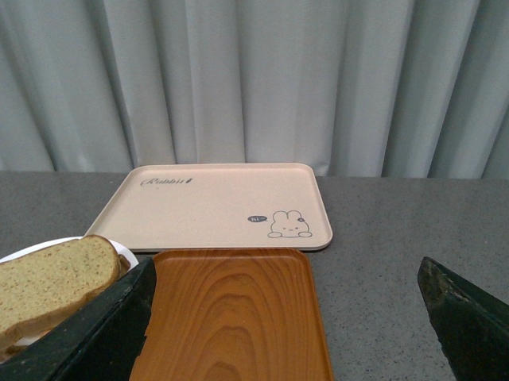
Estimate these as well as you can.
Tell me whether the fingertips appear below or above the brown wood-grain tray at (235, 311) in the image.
Above.

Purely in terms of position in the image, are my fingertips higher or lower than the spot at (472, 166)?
Lower.

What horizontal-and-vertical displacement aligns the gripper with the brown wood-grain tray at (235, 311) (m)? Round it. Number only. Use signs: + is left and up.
(0.03, -0.23)

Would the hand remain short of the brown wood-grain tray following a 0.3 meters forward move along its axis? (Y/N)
N.

